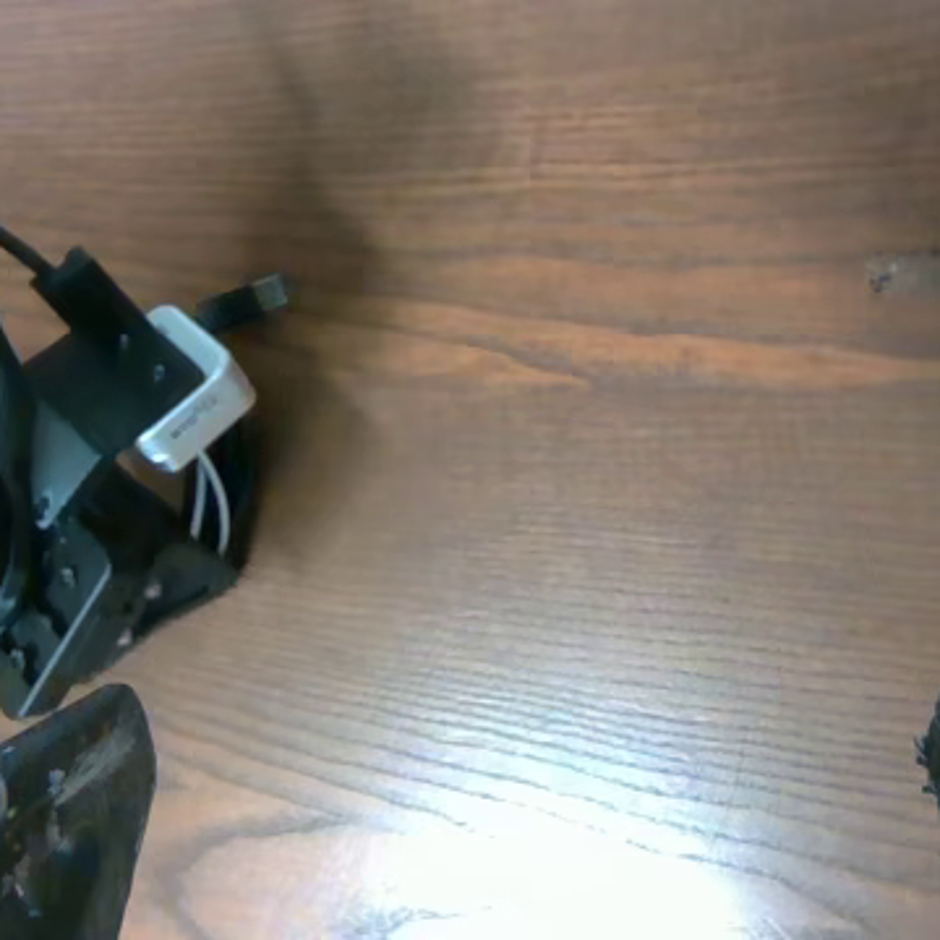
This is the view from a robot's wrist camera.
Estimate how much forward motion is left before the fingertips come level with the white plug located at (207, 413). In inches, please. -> 7.6
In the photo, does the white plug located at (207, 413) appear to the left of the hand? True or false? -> True.
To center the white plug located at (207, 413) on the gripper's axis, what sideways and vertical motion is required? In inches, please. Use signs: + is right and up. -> (-4.2, -1.2)
